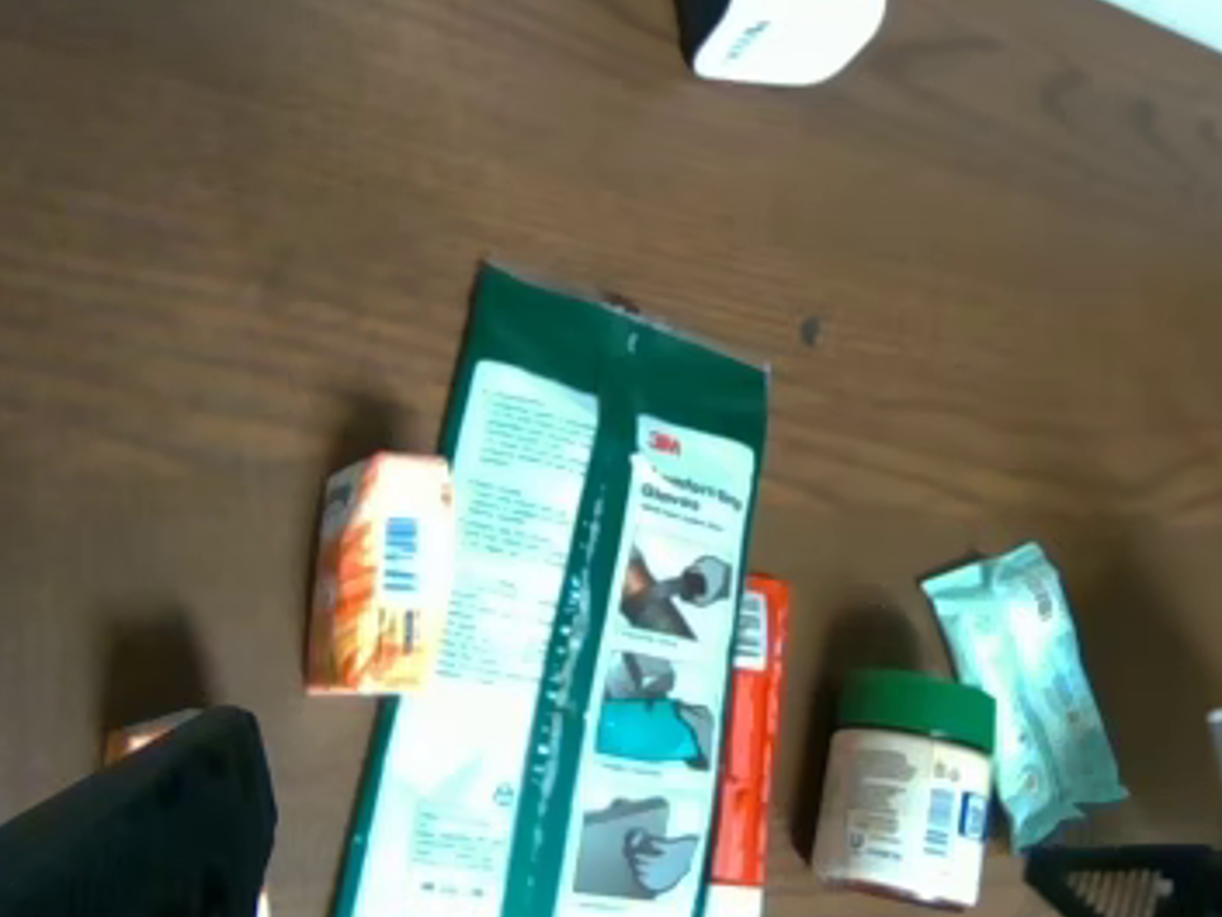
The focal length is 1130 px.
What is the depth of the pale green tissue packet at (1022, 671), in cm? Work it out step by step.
True size: about 13.2 cm
Endpoints: (983, 559), (1074, 818)
Size in the image = sqrt((1074 - 983)^2 + (818 - 559)^2) = 275 px
Distance = focal length * true size / size in the image = 1130 * 13.2 / 275 = 54.2 cm
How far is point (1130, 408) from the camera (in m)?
0.664
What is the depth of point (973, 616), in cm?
54.6
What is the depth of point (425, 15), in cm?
46.3
